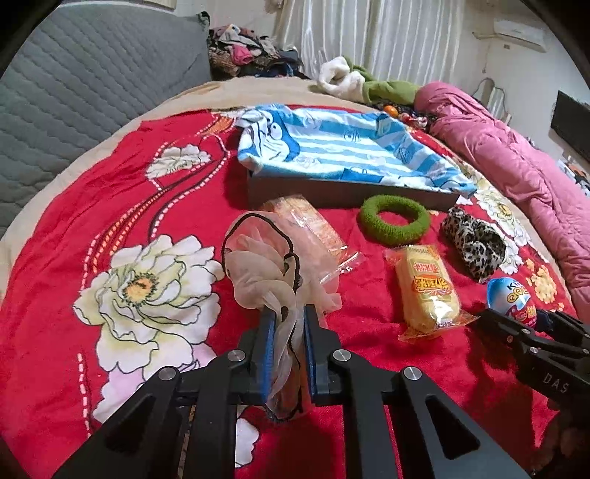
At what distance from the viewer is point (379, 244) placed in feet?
0.69

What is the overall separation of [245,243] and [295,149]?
269mm

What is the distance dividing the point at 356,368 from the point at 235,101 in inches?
30.34

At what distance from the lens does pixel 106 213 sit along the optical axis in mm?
186

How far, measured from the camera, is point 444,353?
0.414 ft

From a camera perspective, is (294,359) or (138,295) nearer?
(294,359)

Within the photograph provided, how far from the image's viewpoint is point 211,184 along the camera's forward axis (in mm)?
250

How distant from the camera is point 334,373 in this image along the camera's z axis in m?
0.07

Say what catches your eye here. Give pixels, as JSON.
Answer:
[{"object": "sheer beige hair tie", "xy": [266, 279]}, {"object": "red flowered bedspread", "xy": [74, 228]}]

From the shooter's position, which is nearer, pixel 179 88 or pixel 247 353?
pixel 247 353

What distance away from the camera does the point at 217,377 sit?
0.213 feet

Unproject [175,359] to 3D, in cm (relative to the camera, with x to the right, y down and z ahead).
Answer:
(-7.2, 6.6, 11.7)

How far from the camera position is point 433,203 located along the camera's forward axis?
26.5 cm

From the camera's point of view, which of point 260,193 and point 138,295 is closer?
point 138,295

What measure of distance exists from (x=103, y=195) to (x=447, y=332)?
0.39 metres

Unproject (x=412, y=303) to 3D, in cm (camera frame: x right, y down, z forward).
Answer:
(8.4, 3.6, 14.1)

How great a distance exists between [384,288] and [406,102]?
95.4 cm

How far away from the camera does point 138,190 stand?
215 millimetres
